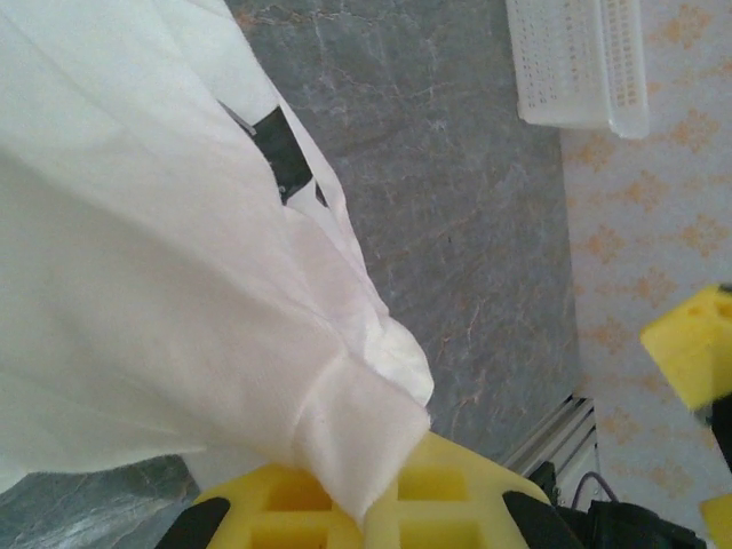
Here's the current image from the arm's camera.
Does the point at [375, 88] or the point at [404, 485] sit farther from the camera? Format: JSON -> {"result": "point at [375, 88]"}
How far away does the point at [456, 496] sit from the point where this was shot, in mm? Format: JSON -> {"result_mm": 67}
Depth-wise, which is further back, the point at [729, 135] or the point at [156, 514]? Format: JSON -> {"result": "point at [729, 135]"}
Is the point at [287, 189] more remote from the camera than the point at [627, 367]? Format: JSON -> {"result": false}
